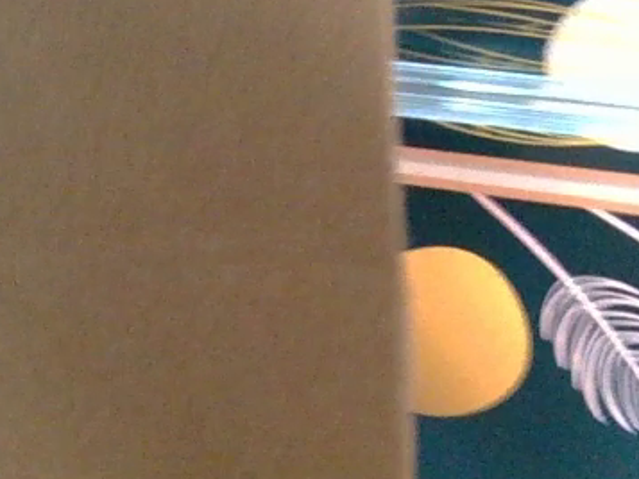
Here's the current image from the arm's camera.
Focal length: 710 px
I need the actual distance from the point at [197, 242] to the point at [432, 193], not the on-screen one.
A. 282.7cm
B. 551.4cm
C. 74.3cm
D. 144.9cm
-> C. 74.3cm
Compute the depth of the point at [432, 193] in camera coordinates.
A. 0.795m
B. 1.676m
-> A. 0.795m
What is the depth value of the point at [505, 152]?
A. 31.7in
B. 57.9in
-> A. 31.7in
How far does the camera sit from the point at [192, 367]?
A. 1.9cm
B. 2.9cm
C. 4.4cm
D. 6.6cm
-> D. 6.6cm
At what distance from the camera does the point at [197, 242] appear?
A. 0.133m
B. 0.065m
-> B. 0.065m
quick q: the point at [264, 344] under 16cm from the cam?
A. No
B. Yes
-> B. Yes
